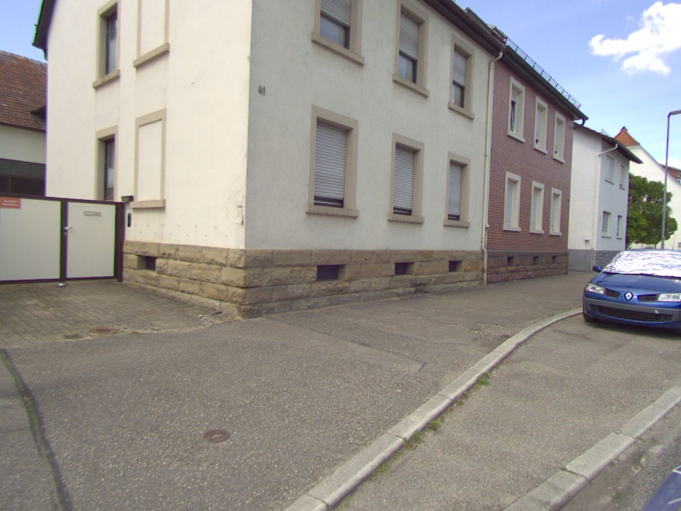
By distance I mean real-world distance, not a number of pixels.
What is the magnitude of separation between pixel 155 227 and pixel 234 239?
8.51 ft

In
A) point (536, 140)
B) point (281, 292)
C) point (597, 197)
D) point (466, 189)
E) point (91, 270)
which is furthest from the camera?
point (597, 197)

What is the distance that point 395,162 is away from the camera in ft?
32.5

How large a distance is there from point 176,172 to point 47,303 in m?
3.05

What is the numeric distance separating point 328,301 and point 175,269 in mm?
2923

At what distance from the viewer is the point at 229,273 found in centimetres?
723

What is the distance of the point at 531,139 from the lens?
16179mm

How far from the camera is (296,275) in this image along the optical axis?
781 centimetres

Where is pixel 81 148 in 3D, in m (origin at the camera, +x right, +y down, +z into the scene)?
(-6.77, -2.69, 11.50)

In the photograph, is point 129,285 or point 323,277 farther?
point 129,285

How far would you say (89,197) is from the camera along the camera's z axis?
11167 mm

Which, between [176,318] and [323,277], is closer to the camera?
[176,318]

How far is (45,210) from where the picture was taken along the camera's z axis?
866cm

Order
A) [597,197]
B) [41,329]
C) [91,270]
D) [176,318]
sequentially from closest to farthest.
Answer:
[41,329] < [176,318] < [91,270] < [597,197]

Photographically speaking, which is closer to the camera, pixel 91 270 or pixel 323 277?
pixel 323 277

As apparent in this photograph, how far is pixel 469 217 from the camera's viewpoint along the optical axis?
12.7 meters

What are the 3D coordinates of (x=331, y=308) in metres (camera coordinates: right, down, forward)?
(-0.17, 0.92, 8.15)

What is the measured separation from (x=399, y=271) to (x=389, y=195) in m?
1.82

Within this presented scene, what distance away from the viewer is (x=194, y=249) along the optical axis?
309 inches

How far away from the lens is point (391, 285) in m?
9.99

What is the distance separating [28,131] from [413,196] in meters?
21.1

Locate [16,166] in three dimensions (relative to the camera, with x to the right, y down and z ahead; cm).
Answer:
(-1603, -426, 2167)

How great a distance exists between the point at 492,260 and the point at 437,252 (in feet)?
11.0
